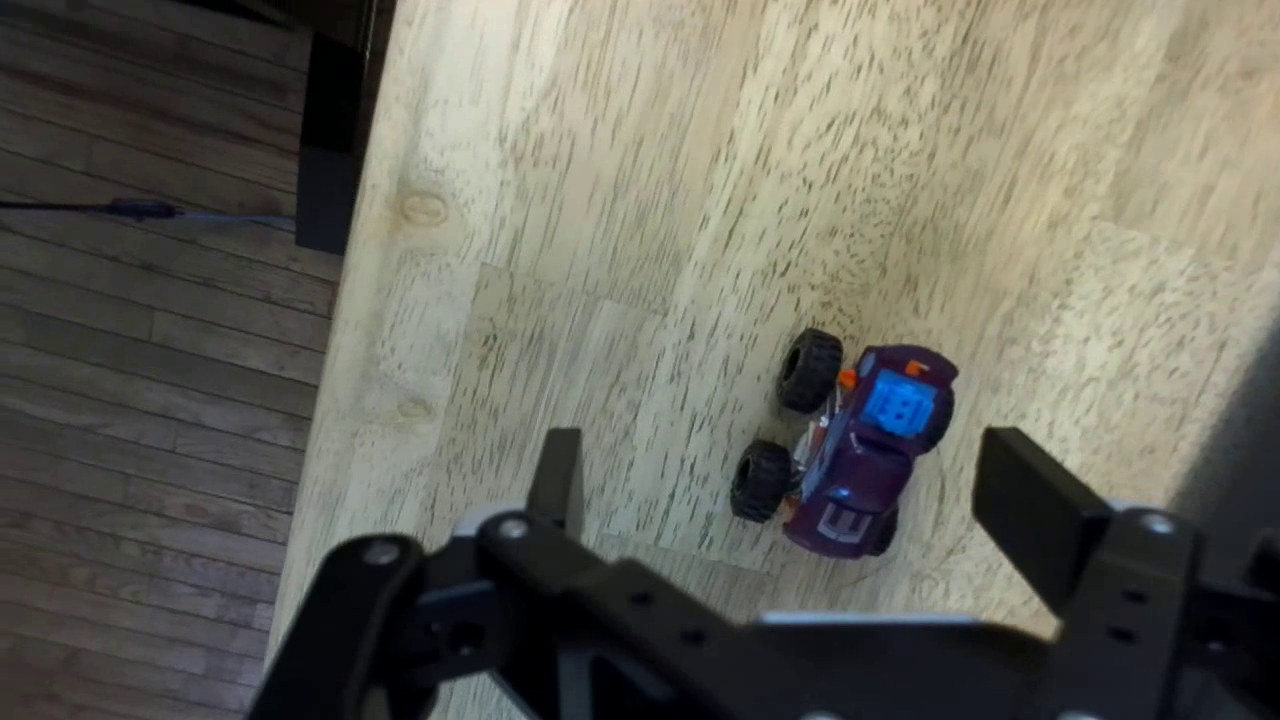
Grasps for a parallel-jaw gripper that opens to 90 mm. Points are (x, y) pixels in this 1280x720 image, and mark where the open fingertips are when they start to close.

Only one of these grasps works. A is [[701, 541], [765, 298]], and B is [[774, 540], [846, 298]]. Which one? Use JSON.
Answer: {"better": "B", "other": "misses"}

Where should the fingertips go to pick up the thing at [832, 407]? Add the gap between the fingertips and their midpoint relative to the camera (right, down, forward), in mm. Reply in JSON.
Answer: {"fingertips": [[782, 539], [913, 318]], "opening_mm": 84, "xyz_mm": [65, 22, 237]}

